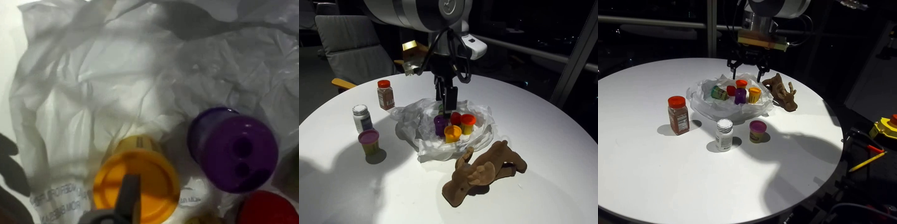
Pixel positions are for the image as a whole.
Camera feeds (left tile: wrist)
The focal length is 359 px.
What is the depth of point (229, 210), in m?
0.269
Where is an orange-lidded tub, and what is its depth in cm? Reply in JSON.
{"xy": [161, 174], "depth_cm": 21.0}
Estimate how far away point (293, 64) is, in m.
0.241
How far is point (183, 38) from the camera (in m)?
0.227
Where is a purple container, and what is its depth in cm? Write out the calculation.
Position in the image: (240, 152)
Edge pixels: (202, 170), (264, 124)
Apparent size = sqrt((264 - 202)^2 + (170 - 124)^2) = 77 px
Real size: about 4.3 cm
Depth = focal length * real size / apparent size = 359 * 4.3 / 77 = 20.0 cm
